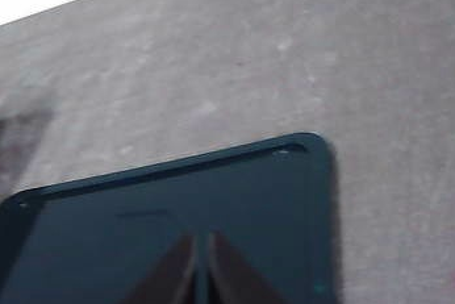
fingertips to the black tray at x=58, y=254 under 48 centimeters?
yes
